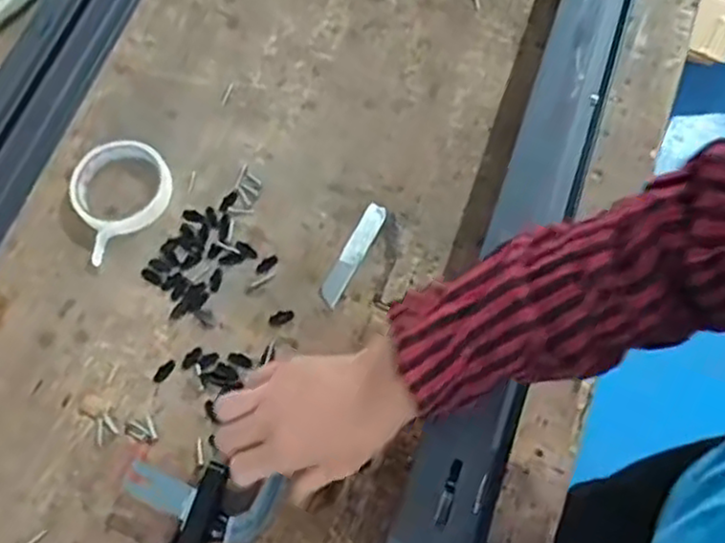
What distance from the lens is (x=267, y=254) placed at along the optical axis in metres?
0.64

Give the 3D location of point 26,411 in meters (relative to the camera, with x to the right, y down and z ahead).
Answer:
(-0.289, 0.120, 0.604)

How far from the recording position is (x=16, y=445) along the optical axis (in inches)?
23.38

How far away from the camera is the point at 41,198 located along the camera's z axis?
2.258 ft

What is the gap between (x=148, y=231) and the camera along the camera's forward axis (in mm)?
656

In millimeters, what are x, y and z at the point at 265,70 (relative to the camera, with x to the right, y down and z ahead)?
(-100, -207, 722)

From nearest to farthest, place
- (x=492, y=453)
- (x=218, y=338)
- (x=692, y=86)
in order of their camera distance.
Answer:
(x=492, y=453) → (x=218, y=338) → (x=692, y=86)

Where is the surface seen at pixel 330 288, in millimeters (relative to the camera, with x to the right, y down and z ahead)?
(-29, 15, 633)

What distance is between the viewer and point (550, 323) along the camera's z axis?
1.392 feet

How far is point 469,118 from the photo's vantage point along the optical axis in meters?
0.69

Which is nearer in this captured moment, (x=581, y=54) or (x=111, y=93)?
(x=581, y=54)

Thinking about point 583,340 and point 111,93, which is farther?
point 111,93

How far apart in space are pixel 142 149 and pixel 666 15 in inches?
21.38

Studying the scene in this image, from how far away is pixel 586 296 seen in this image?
1.355ft

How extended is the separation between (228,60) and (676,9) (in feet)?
1.52

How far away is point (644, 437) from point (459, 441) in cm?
30.1

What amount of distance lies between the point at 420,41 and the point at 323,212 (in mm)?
216

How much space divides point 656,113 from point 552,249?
326 millimetres

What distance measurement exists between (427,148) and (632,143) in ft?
0.64

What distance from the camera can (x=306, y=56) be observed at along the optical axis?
2.387ft

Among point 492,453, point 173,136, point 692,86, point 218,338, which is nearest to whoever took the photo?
point 492,453

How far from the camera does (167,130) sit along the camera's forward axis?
27.32 inches

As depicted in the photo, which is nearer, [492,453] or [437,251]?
[492,453]
